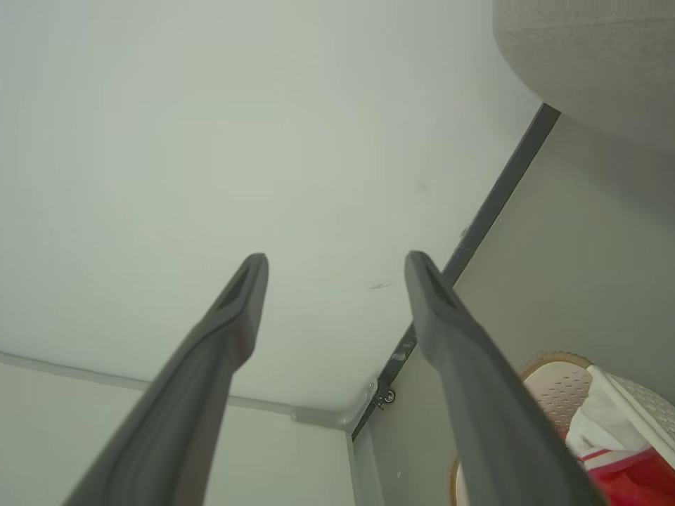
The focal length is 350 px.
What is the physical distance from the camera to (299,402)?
3.534 feet

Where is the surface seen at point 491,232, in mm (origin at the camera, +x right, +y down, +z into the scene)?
(354, -45, 821)

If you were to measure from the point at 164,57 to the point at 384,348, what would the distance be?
84.0cm

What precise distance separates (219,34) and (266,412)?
96.1 centimetres

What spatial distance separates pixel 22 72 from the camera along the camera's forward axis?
1.883 feet

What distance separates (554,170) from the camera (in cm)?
70.3

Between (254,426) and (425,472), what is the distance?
48.6cm

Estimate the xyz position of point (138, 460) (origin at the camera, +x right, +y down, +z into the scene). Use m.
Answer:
(-0.033, 0.035, 0.054)

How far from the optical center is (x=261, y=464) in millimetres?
883

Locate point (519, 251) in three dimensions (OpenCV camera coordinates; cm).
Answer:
(37.1, -0.1, 72.7)

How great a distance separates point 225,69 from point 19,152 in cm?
43.6

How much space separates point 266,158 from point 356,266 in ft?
1.06

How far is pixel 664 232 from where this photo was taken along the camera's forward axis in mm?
486

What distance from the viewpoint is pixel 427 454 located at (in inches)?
31.79

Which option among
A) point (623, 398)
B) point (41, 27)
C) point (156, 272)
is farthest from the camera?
point (156, 272)

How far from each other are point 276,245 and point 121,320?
1.531ft

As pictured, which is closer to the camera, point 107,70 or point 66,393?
point 107,70

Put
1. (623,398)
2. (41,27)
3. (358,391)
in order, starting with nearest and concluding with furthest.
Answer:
(623,398)
(41,27)
(358,391)

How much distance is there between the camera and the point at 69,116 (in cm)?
61.8

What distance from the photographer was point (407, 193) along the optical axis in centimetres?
76.7

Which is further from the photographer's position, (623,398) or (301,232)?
(301,232)

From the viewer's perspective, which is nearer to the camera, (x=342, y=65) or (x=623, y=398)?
(x=623, y=398)

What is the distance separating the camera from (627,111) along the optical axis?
12.03 inches
